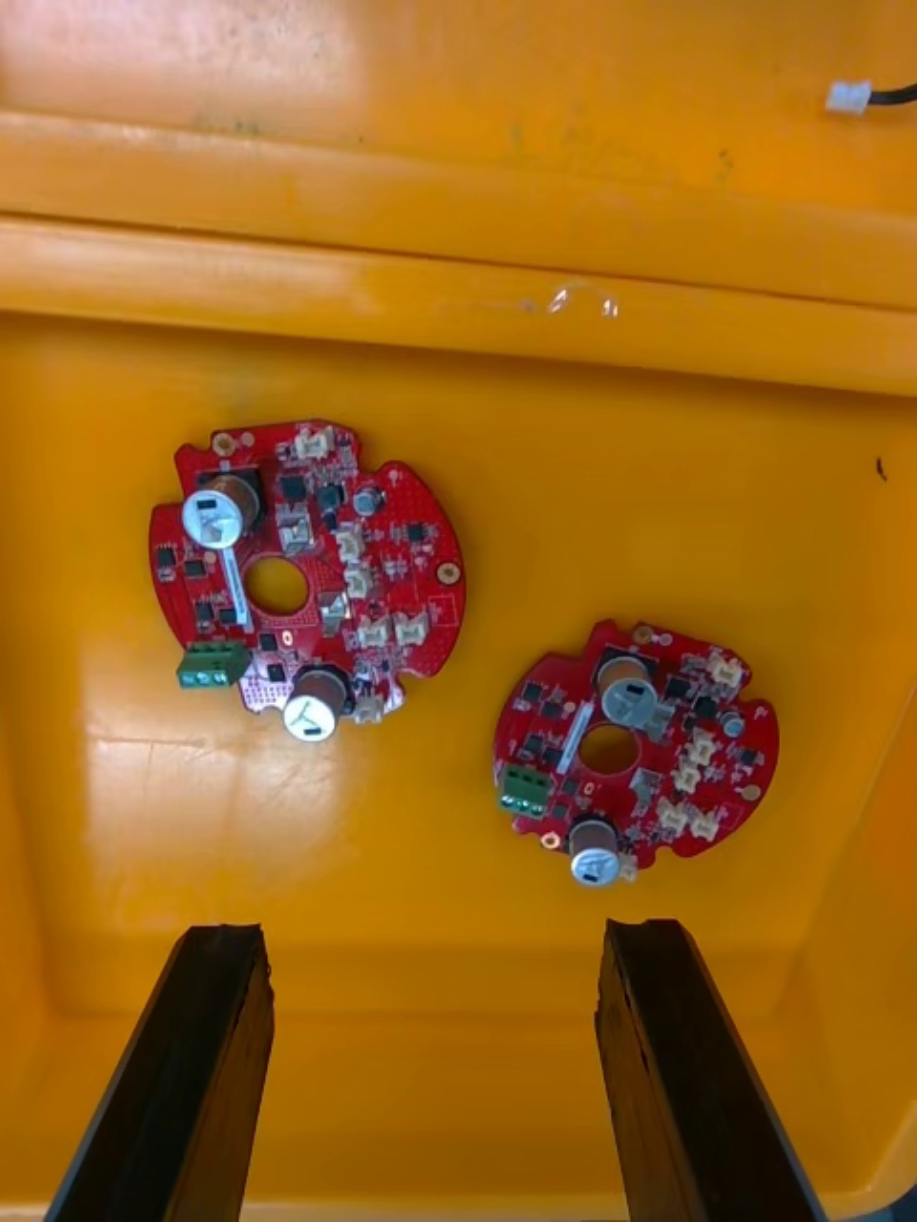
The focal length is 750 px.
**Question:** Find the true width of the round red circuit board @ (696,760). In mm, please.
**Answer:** ~91 millimetres

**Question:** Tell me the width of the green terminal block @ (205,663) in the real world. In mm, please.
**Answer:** ~19 millimetres

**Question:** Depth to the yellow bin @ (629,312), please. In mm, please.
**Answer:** ~135 millimetres

